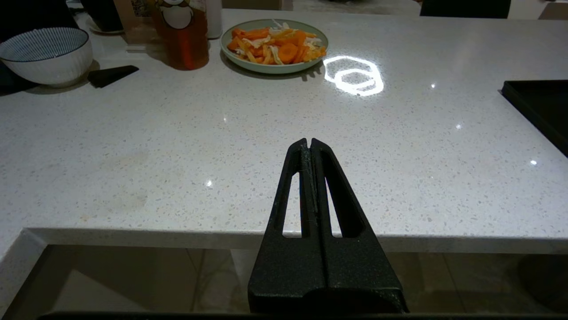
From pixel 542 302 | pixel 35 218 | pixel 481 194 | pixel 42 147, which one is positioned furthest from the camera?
pixel 542 302

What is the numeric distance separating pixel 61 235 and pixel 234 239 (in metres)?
0.178

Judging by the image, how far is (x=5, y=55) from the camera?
41.3cm

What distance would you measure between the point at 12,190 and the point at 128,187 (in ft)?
0.411

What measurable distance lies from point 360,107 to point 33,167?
433 millimetres

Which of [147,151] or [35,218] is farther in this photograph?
[147,151]

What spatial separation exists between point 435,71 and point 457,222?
1.094 feet

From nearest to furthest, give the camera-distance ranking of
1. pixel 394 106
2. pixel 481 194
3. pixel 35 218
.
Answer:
pixel 35 218
pixel 481 194
pixel 394 106

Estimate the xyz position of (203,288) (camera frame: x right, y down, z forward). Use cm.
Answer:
(-31.1, 46.1, 109.0)

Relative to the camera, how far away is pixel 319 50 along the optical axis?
0.490 metres

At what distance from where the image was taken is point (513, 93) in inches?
17.67

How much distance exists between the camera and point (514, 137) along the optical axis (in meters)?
0.400

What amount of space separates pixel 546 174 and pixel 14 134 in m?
0.682

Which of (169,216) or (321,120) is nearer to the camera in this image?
(169,216)

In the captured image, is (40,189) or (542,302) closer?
(40,189)

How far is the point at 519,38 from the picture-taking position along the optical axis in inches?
25.02

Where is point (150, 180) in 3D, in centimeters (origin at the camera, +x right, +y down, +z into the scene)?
(-15.5, 1.5, 32.9)

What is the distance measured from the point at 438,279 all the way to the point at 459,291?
7.8 cm

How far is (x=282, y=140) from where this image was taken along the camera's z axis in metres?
0.379

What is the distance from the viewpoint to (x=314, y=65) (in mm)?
522

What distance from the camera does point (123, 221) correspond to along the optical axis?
0.293 metres

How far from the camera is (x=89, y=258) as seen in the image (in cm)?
41.3

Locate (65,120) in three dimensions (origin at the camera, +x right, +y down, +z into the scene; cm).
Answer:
(-30.6, -6.6, 39.5)
